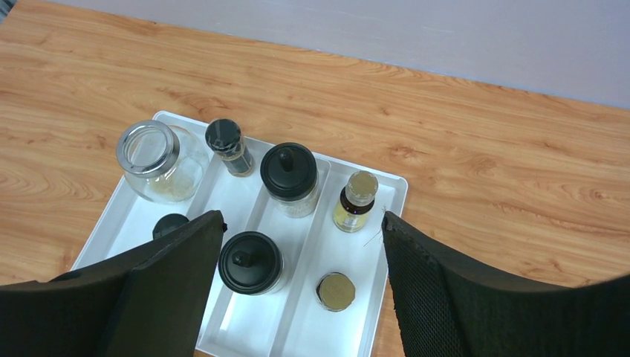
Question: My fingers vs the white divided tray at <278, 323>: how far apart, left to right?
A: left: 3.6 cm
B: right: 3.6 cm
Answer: A

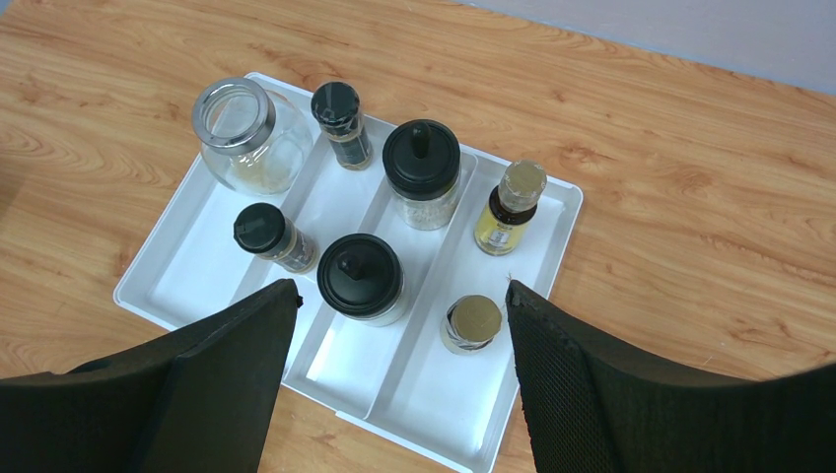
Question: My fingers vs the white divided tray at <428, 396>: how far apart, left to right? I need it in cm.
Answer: Right: 1.9 cm.

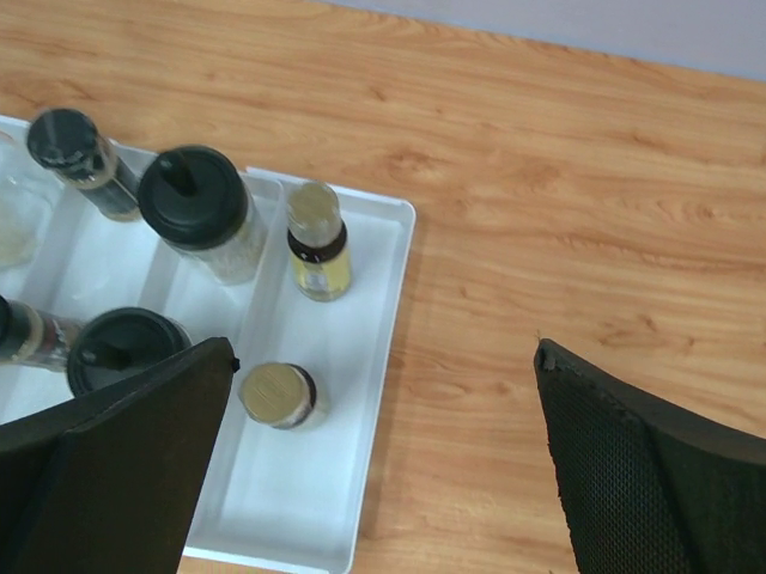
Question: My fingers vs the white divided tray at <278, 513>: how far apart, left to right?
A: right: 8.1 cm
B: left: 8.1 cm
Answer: B

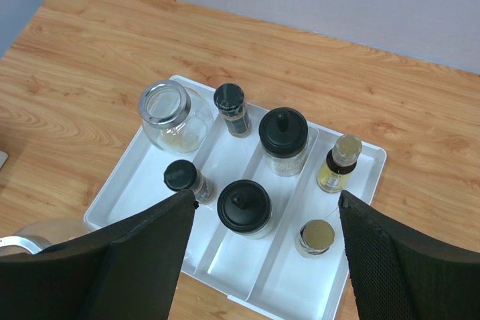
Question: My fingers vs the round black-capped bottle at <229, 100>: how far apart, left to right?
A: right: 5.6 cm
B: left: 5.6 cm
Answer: B

